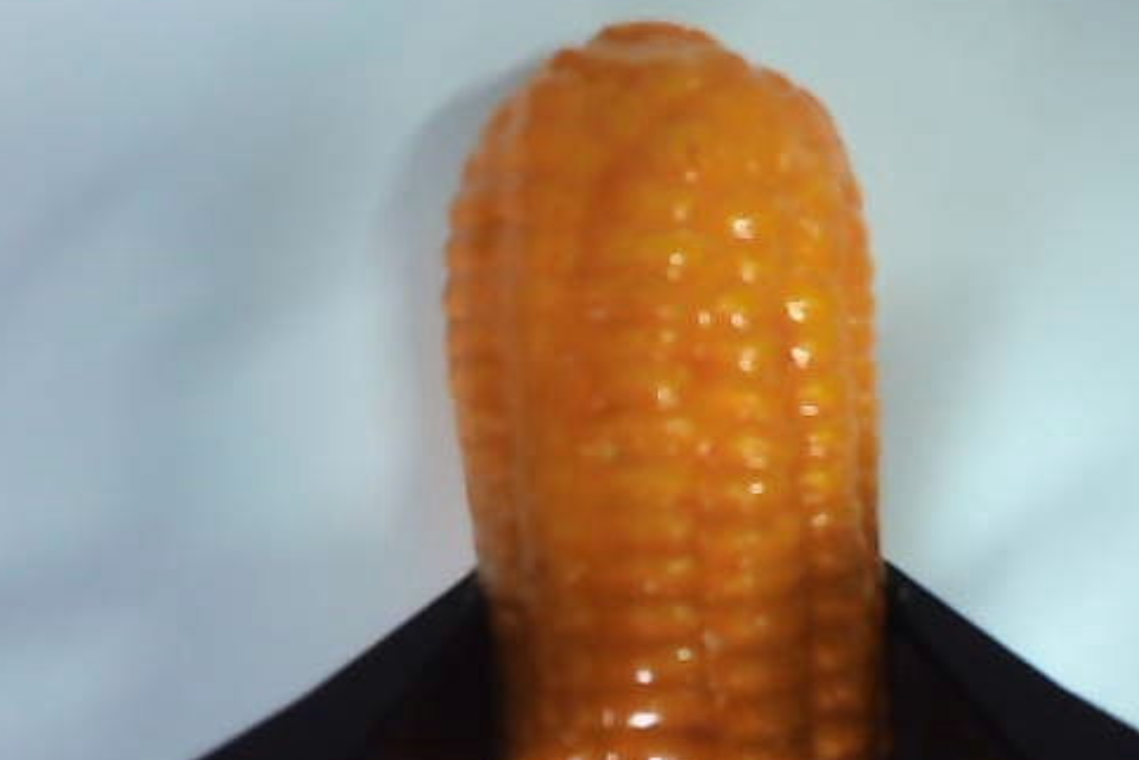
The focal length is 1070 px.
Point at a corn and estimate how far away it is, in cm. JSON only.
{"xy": [668, 522], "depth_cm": 10.1}
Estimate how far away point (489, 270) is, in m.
0.109
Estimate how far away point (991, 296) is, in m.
0.171
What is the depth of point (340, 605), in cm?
15.6
